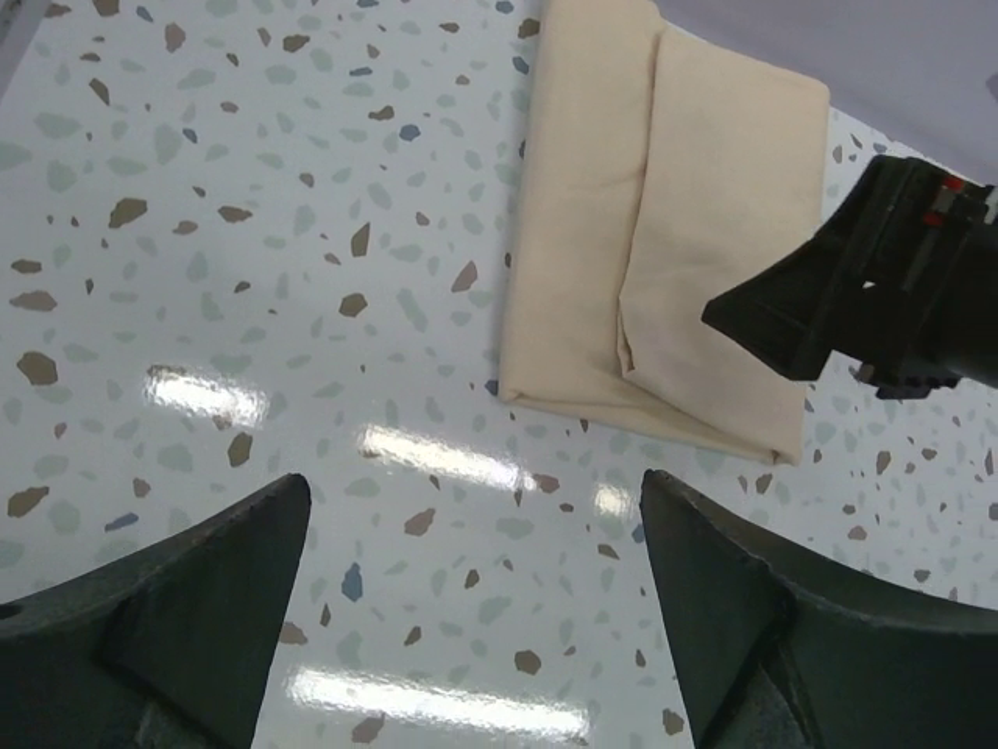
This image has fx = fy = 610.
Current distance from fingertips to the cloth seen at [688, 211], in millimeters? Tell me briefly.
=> 369 mm.
